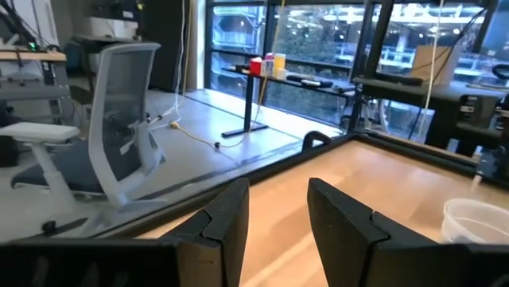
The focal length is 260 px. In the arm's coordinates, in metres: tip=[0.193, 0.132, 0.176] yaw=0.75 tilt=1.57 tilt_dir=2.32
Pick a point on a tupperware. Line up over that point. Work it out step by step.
Tupperware: at (477, 219)
Where the gripper would land: below the image
Gap right in the image ≈ 0.288 m
Gap up in the image ≈ 0.183 m
Image right, in the arm's axes = (cos(yaw), sin(yaw)) = (cos(0.75), sin(0.75)) = (0.732, 0.682)
Image up, in the arm's axes = (-sin(yaw), cos(yaw)) = (-0.682, 0.732)
Move = gap right × image right + gap up × image up = 0.288 × (0.732, 0.682) + 0.183 × (-0.682, 0.732) = (0.086, 0.330) m
Goal = tip + move = (0.193, 0.132) + (0.086, 0.330) = (0.279, 0.462) m
Length of the move = √(0.086² + 0.330²) = 0.341 m
Lined up already (within 0.02 m)? 0.341 ≥ 0.02, so no
